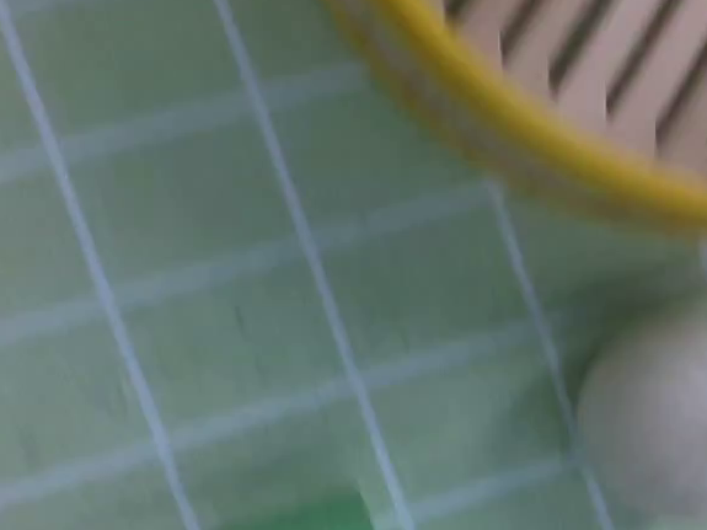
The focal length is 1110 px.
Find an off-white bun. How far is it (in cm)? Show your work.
Pixel: (689, 391)
Opposite edges: (687, 315), (687, 514)
Size in the image = 514 - 315 = 199 px
Real size ~ 4.9 cm
Depth = focal length * real size / size in the image = 1110 * 4.9 / 199 = 27.3 cm
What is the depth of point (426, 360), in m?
0.272
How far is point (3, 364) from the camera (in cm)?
25.6
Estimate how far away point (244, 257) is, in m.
0.264
